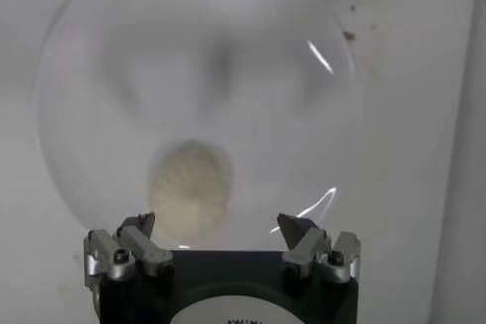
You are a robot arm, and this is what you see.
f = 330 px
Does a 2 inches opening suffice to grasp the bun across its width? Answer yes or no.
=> No.
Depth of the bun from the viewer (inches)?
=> Around 13.1 inches.
